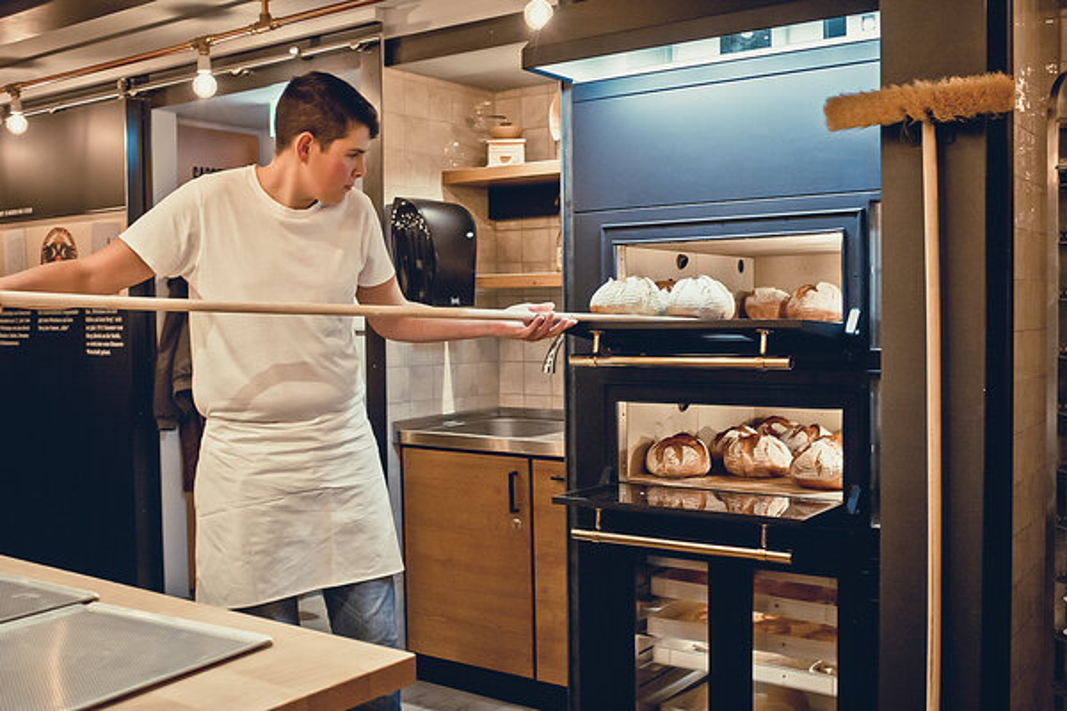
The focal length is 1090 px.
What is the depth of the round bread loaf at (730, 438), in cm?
295.2
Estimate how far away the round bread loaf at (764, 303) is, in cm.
280.1
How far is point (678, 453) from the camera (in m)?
2.90
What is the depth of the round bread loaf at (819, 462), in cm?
271.3
